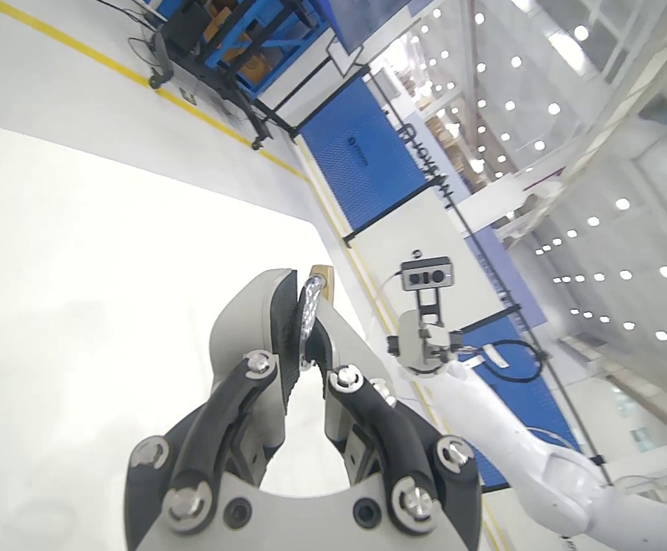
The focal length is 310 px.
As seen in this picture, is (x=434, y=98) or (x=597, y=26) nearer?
(x=597, y=26)

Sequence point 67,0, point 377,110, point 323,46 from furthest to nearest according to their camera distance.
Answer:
point 377,110, point 323,46, point 67,0

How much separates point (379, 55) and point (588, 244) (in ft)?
15.64

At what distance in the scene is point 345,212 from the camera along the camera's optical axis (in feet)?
11.67

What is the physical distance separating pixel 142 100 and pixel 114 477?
2078mm

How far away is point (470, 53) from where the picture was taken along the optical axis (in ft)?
17.40

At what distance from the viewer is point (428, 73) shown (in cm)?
547.0

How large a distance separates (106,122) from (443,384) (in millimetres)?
1764

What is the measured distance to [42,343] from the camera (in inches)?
8.74

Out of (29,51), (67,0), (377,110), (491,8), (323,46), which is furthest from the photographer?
(491,8)

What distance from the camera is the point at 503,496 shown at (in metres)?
3.30

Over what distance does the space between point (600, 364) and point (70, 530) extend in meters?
7.04

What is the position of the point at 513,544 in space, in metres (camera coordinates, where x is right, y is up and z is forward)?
(2.070, -3.041, 3.226)

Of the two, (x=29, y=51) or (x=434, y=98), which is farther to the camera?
(x=434, y=98)

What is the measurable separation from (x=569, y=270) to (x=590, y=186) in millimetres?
1787

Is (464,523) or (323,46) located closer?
(464,523)

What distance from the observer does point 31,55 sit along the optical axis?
1.18m

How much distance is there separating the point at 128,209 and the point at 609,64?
529.3 centimetres

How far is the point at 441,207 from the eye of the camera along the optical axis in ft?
10.22

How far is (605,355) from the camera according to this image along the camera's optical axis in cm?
538.4

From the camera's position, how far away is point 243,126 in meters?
2.72

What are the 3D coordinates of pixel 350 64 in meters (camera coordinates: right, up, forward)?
(0.154, 1.890, 2.870)

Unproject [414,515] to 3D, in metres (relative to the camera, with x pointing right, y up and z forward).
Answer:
(0.016, -0.048, 0.058)
